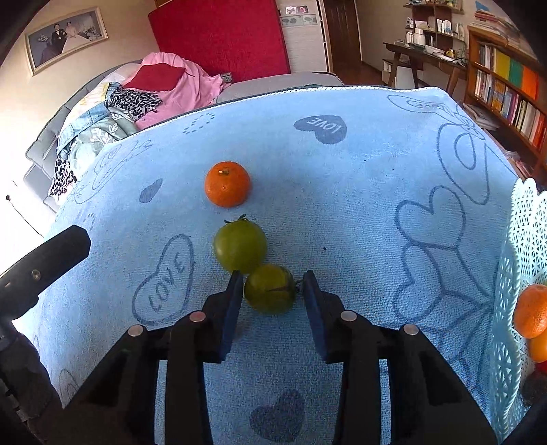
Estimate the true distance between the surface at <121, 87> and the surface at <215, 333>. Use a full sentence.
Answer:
The actual distance between the surface at <121, 87> and the surface at <215, 333> is close to 177.6 cm.
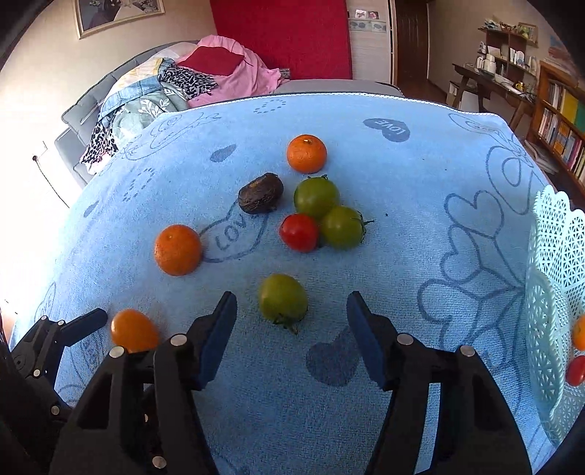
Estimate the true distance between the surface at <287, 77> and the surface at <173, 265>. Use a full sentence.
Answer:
The actual distance between the surface at <287, 77> and the surface at <173, 265> is close to 303.5 cm.
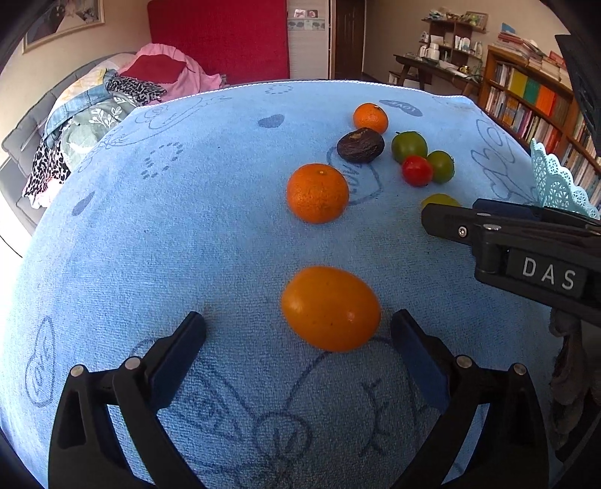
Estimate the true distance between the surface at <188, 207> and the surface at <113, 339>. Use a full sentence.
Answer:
The actual distance between the surface at <188, 207> and the surface at <113, 339> is close to 10.9 cm.
